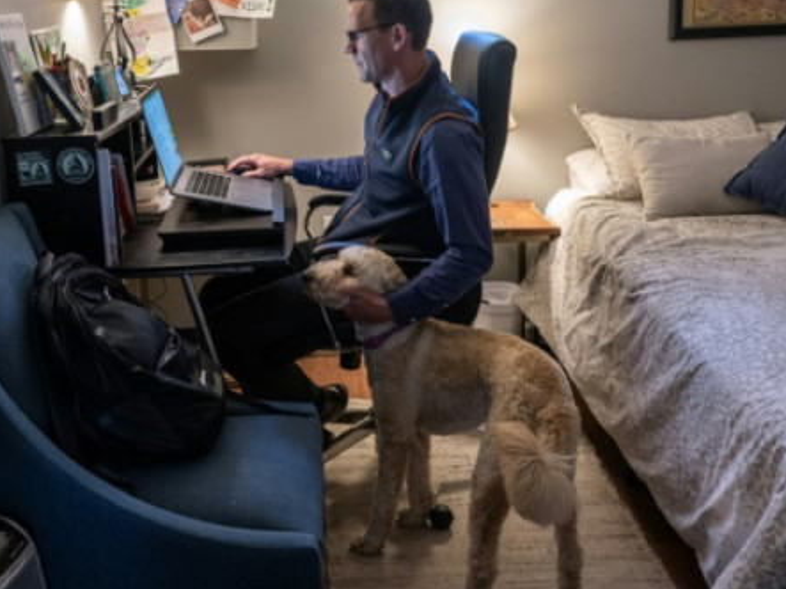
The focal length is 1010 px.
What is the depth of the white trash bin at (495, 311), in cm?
364.1
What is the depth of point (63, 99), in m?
2.322
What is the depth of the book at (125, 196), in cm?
251.4
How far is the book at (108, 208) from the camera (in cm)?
221.1
